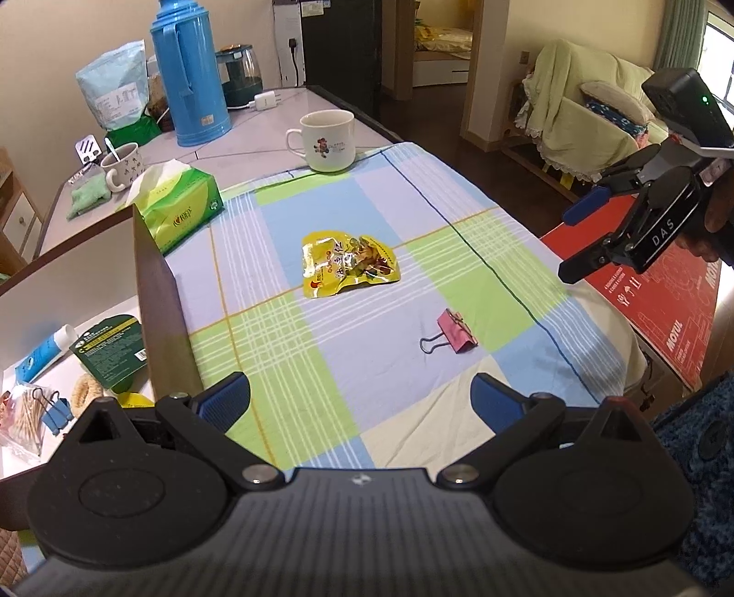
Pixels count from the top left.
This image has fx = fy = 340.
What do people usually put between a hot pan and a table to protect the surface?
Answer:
A trivet or heat mat
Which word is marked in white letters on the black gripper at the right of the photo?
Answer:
DAS
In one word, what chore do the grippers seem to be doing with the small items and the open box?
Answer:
Tidying
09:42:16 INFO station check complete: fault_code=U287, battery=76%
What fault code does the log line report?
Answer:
The log line reports fault code U287.
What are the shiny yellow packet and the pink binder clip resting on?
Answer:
A table with a checked cloth
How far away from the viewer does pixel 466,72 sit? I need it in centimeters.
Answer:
308.9cm.
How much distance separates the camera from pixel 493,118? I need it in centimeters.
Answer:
193.9cm.
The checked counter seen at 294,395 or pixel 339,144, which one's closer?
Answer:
The checked counter seen at 294,395.
